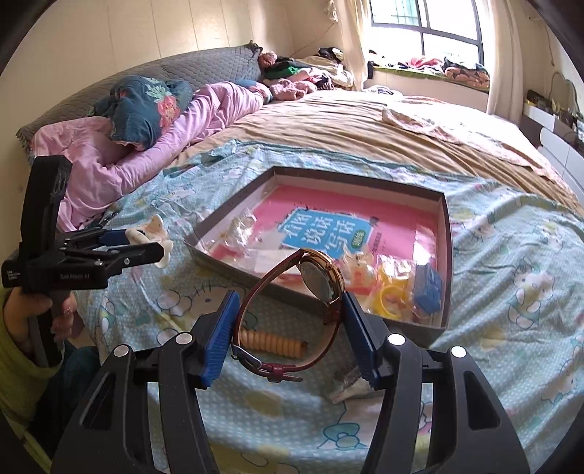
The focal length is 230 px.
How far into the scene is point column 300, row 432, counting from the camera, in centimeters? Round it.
13 centimeters.

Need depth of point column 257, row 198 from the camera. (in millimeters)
383 millimeters.

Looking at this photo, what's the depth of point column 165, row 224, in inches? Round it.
15 inches.

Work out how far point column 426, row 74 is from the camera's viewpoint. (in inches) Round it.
65 inches.

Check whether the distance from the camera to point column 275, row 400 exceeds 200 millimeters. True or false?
False.

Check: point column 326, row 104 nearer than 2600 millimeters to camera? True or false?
True.

